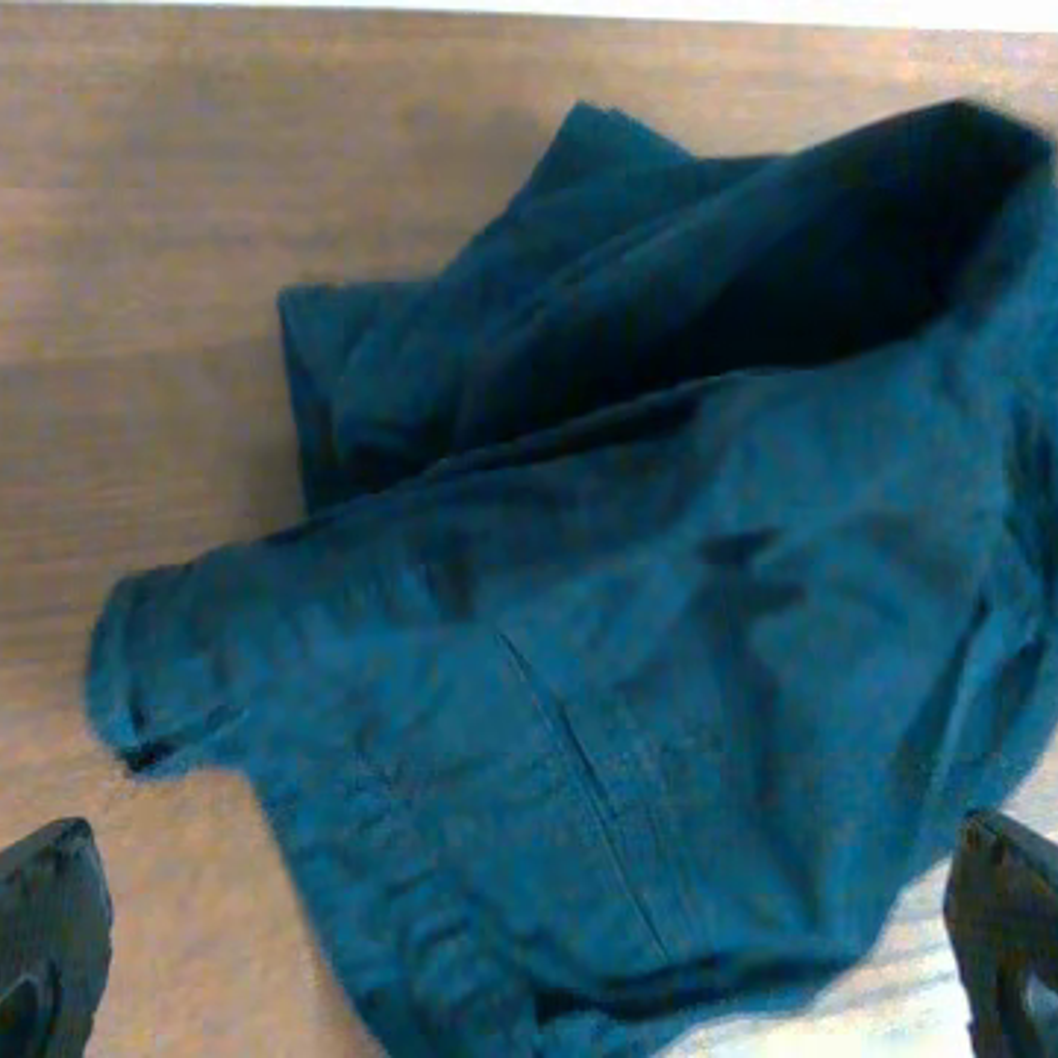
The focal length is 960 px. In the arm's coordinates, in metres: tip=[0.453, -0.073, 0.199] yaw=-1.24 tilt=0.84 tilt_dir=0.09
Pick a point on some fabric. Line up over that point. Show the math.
Fabric: pixel (536, 695)
Going straight down, the gripper lands at: (344, 871)
Offset right in the image ≈ 0.050 m
Offset up in the image ≈ 0.050 m
Image right, in the arm's axes = (cos(yaw), sin(yaw)) = (cos(-1.24), sin(-1.24)) = (0.325, -0.946)
Image up, in the arm's axes = (-sin(yaw), cos(yaw)) = (0.946, 0.325)
Move = offset right · image right + offset up · image up = 0.050 · (0.325, -0.946) + 0.050 · (0.946, 0.325) = (0.064, -0.031) m
New position = tip + move = (0.453, -0.073) + (0.064, -0.031) = (0.517, -0.104) m
Length of the move = √(0.064² + (-0.031)²) = 0.071 m
Lined up already (within 0.02 m)? 0.071 ≥ 0.02, so no
